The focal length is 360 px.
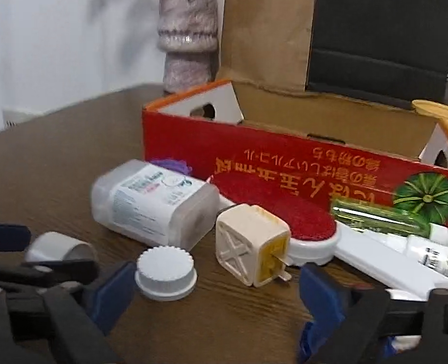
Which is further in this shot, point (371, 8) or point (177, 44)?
point (177, 44)

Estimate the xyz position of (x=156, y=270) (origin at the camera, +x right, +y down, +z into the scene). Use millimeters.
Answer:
(-44, 57, 227)

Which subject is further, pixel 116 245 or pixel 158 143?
pixel 158 143

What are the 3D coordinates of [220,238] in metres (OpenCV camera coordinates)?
(-0.002, 0.039, 0.248)

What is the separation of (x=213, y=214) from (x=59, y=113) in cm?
46.8

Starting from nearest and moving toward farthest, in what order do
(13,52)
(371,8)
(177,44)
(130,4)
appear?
(371,8) → (177,44) → (130,4) → (13,52)

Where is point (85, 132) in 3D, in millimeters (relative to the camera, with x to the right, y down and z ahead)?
(-212, -77, 522)

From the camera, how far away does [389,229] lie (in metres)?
0.27

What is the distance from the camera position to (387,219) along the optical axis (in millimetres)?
271

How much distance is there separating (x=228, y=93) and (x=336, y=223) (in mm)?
328

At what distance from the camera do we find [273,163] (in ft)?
1.07

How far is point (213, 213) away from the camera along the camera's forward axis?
0.29 meters

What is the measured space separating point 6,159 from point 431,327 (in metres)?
0.49

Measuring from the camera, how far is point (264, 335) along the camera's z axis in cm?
20.0

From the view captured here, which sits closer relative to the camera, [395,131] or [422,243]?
[422,243]

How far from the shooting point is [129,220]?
0.851ft

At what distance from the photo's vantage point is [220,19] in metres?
0.76

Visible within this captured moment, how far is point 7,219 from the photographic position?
29.5 centimetres

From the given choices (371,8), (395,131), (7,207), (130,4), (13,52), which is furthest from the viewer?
(13,52)

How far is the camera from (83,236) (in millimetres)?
281

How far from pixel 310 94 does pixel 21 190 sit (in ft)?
1.33

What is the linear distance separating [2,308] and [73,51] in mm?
1106

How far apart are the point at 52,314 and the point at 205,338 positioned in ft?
0.46
